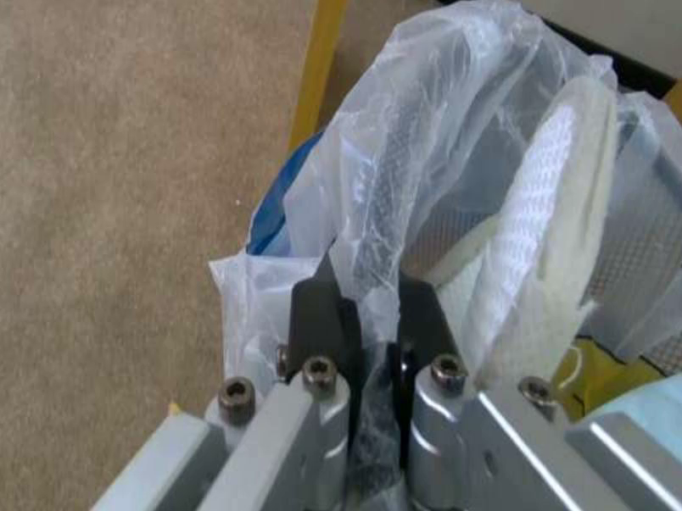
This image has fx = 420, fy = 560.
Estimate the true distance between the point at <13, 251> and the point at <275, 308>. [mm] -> 479 mm
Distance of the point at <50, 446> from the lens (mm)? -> 389 mm
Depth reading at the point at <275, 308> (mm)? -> 144 mm
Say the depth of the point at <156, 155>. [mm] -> 575 mm
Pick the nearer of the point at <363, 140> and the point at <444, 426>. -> The point at <444, 426>
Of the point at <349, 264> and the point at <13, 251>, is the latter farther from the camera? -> Yes
